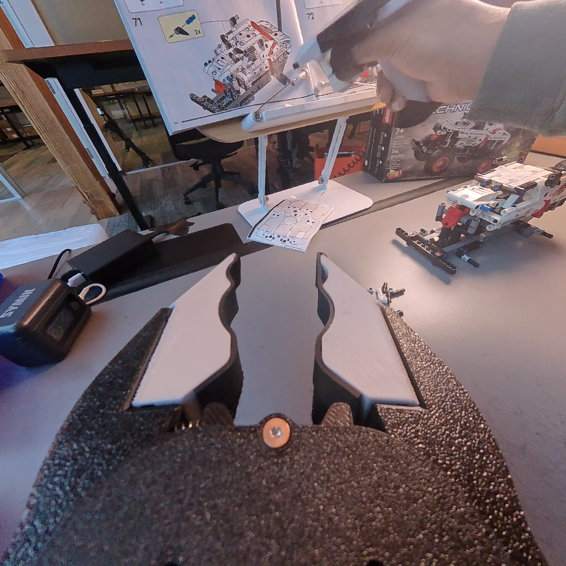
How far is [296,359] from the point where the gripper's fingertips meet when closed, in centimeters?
11.8

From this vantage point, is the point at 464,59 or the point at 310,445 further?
the point at 464,59

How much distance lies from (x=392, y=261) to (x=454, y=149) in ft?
1.036

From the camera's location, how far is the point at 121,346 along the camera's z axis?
0.856 ft

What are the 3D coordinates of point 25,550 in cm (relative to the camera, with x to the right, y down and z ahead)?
(-4.3, 4.4, 3.9)

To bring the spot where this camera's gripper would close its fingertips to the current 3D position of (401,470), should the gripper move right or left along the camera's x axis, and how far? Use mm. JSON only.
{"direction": "right", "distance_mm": 23}

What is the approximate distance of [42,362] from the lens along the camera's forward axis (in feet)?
0.804

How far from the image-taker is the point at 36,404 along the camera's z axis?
0.221m

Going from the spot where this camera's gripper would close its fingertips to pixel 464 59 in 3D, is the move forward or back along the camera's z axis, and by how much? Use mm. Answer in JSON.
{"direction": "forward", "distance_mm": 42}

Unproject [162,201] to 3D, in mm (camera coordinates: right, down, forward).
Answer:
(-1177, -797, 2322)

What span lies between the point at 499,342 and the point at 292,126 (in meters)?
0.342

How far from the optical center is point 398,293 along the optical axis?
0.275m

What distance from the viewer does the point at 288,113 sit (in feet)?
0.957

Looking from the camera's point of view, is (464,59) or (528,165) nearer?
(464,59)

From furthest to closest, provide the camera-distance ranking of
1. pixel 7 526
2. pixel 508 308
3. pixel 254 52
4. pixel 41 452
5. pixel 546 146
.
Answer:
pixel 546 146, pixel 254 52, pixel 508 308, pixel 41 452, pixel 7 526

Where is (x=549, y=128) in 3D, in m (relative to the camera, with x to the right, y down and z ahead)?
(0.210, -0.122, 0.188)

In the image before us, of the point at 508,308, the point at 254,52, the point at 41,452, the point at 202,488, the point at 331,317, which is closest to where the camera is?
the point at 202,488

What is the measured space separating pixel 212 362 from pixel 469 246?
35.6 centimetres

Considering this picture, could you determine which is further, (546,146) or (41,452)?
(546,146)

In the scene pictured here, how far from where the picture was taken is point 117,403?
0.061 m

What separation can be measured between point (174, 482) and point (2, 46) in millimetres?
2541

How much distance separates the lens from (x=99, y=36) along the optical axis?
7.950ft

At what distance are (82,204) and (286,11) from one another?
9.917 feet

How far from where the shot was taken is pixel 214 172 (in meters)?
2.102

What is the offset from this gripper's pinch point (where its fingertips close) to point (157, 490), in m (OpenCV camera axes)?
(-0.023, 0.053, -0.109)

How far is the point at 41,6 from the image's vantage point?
7.135 ft

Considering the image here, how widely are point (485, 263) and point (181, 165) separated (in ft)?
11.791
